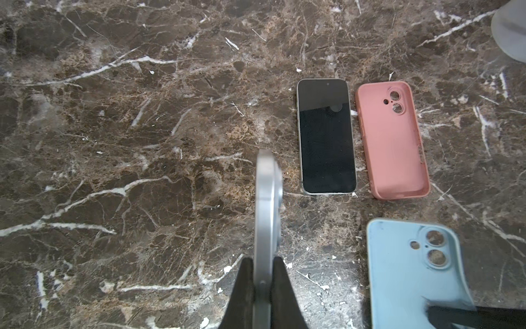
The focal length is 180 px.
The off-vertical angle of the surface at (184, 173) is 90 deg.
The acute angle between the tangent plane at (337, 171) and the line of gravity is 89 deg.
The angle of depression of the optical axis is 80 deg.
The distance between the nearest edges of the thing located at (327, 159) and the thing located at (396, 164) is 1cm.
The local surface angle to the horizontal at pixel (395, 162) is 1 deg.
